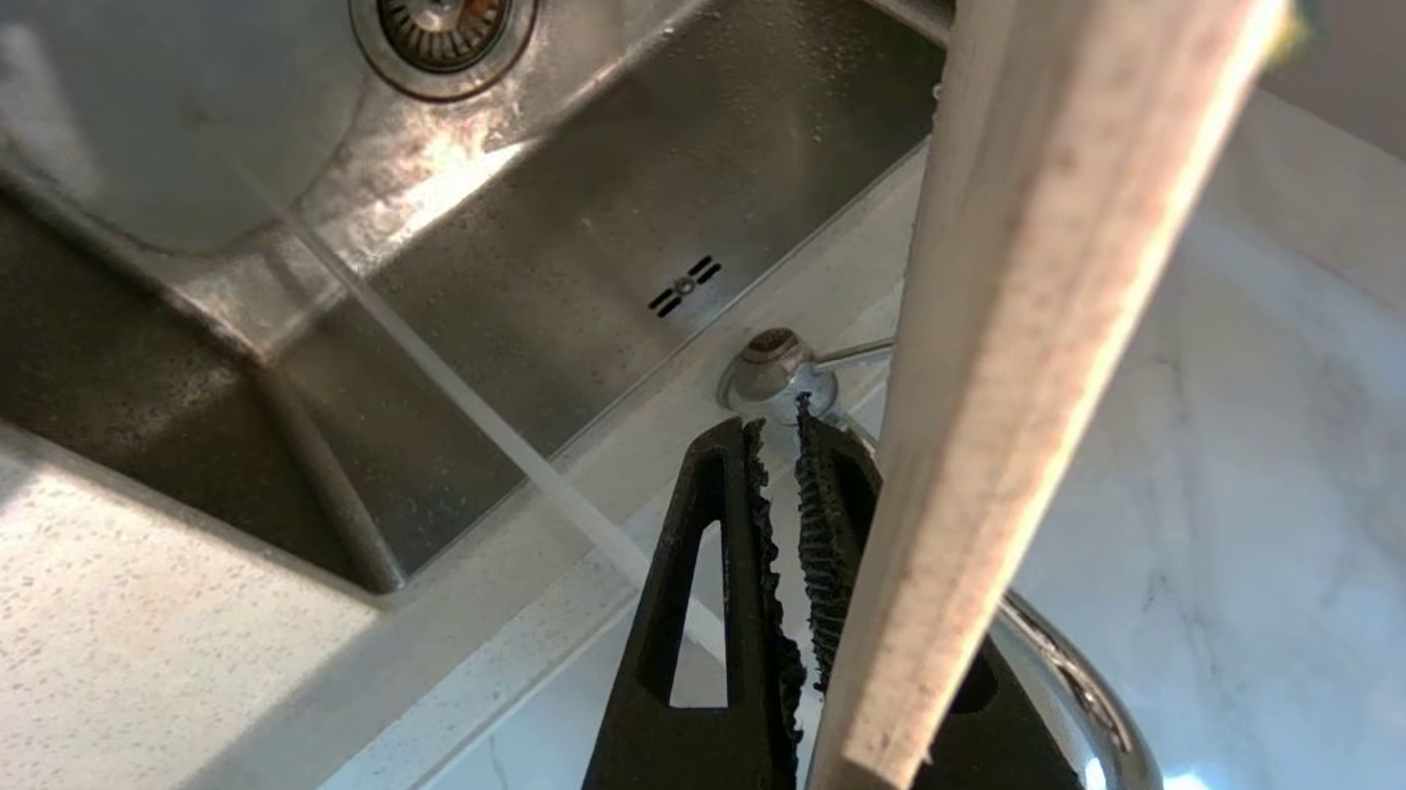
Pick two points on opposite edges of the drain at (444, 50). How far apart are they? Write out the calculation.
Physical span ≈ 9.7 cm
Edges: (363, 50), (520, 50)
Apparent span = 520 − 363 = 157 px
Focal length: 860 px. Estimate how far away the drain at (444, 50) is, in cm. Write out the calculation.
Distance = focal length × physical span ÷ apparent span = 860 × 9.7 ÷ 157 = 53.1 cm
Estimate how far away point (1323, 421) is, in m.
0.522
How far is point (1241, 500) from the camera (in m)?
0.515
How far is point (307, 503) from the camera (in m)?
0.482
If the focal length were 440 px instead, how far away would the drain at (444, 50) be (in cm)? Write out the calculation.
Distance = focal length × physical span ÷ apparent span = 440 × 9.7 ÷ 157 = 27.2 cm
